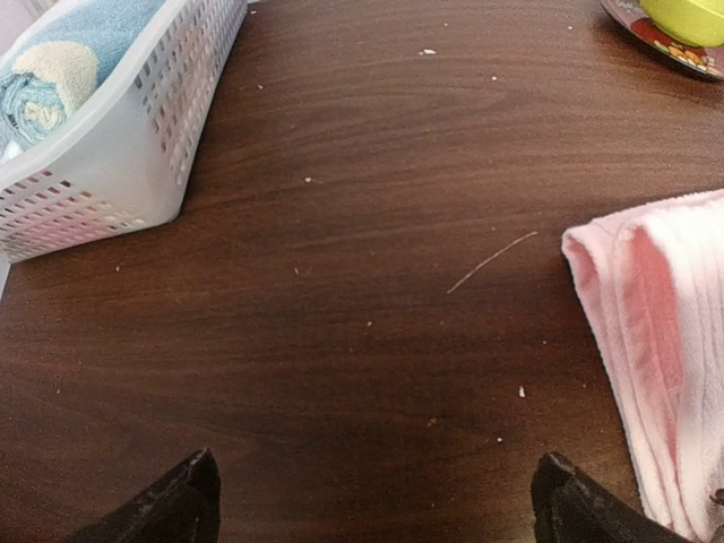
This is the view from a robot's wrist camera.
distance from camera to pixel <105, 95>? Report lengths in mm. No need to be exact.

100 millimeters

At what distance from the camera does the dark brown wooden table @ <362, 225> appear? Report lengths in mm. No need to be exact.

187 millimeters

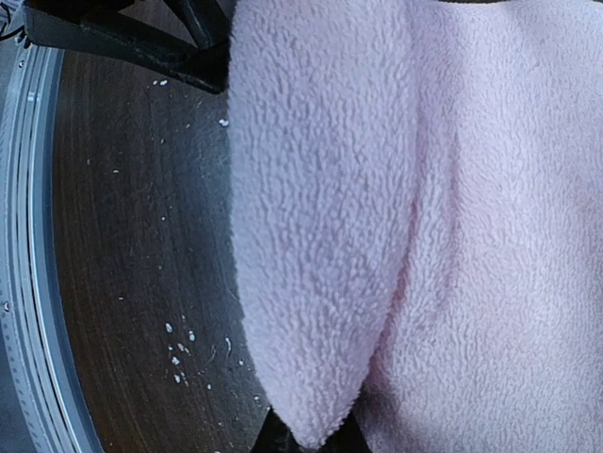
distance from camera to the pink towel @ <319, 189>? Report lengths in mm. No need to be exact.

61 millimeters

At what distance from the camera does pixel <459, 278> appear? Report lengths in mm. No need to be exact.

72 millimeters

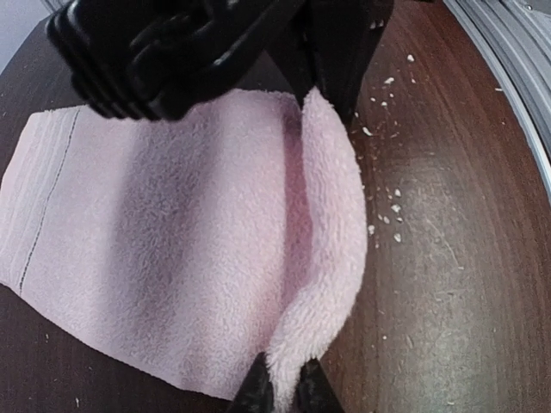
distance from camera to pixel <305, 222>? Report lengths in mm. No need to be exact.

132 millimeters

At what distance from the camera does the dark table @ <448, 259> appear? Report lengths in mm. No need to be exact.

122 millimeters

